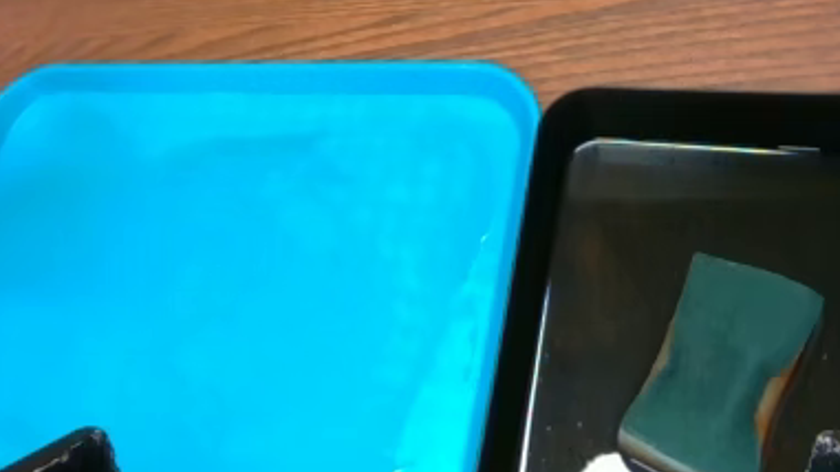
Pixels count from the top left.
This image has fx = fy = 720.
- The dark green sponge seen at (717, 373) — left of the gripper or not? (yes/no)
- No.
- Depth reading at the dark green sponge seen at (717, 373)? Reply in plain English.
- In this image, the depth of the dark green sponge seen at (717, 373) is roughly 0.293 m.
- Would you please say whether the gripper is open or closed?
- Open
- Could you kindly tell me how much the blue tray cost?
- Can't tell from the photo
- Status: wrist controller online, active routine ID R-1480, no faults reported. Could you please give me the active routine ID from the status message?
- The active routine ID is R-1480.
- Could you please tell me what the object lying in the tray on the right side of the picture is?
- A dark green sponge
